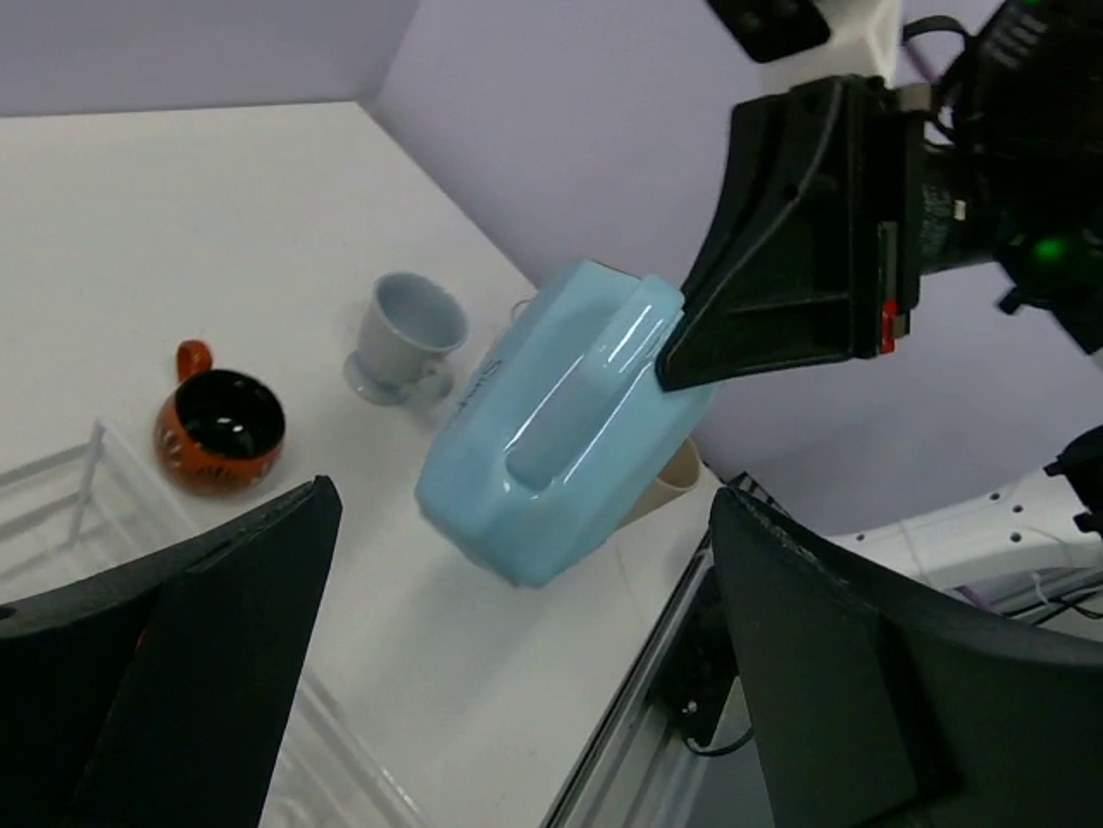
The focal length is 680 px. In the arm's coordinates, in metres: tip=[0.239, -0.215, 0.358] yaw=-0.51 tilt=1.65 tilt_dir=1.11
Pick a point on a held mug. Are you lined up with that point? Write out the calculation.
Held mug: at (552, 423)
Where the gripper would land if lowered vertically: below the image
Error right in the image ≈ 0.027 m
Error up in the image ≈ 0.063 m
Image right, in the arm's axes = (cos(yaw), sin(yaw)) = (cos(-0.51), sin(-0.51)) = (0.873, -0.488)
Image up, in the arm's axes = (-sin(yaw), cos(yaw)) = (0.488, 0.873)
Move = error right · image right + error up · image up = 0.027 · (0.873, -0.488) + 0.063 · (0.488, 0.873) = (0.054, 0.042) m
New position = tip + move = (0.239, -0.215) + (0.054, 0.042) = (0.293, -0.173) m
Length of the move = √(0.054² + 0.042²) = 0.068 m
Lined up (within 0.02 m)? 0.068 ≥ 0.02, so no
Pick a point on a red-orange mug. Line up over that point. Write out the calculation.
Red-orange mug: at (221, 426)
Where the gripper would land if lowered vertically: below the image
Error right in the image ≈ -0.074 m
Error up in the image ≈ 0.243 m
Image right, in the arm's axes = (cos(yaw), sin(yaw)) = (cos(-0.51), sin(-0.51)) = (0.873, -0.488)
Image up, in the arm's axes = (-sin(yaw), cos(yaw)) = (0.488, 0.873)
Move = error right · image right + error up · image up = -0.074 · (0.873, -0.488) + 0.243 · (0.488, 0.873) = (0.054, 0.248) m
New position = tip + move = (0.239, -0.215) + (0.054, 0.248) = (0.293, 0.033) m
Length of the move = √(0.054² + 0.248²) = 0.254 m
Lined up before the move (within 0.02 m)? 0.254 ≥ 0.02, so no
